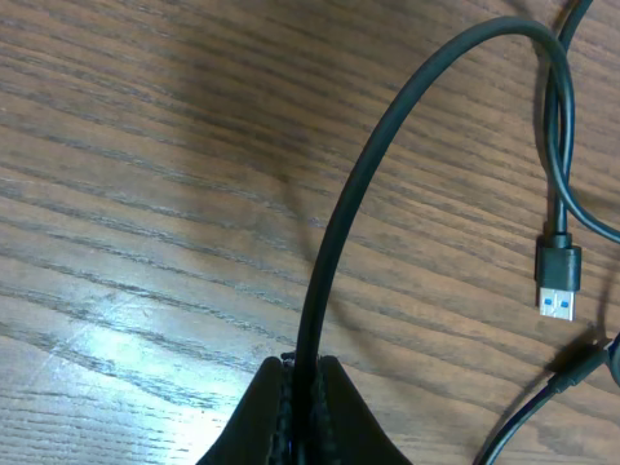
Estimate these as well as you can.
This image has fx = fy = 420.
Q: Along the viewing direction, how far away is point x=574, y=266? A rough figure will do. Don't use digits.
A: One hundred sixty-eight millimetres
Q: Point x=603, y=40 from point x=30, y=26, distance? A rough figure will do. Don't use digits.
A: Two hundred millimetres
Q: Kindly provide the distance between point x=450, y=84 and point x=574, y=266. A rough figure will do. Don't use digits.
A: Eighty-eight millimetres
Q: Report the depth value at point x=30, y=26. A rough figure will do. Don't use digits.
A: One hundred twenty-three millimetres
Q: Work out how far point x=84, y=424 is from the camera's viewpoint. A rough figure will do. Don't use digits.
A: One hundred forty-eight millimetres
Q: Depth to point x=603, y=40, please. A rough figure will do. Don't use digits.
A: One hundred sixty-one millimetres
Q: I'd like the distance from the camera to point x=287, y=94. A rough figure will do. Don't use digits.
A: One hundred forty-one millimetres
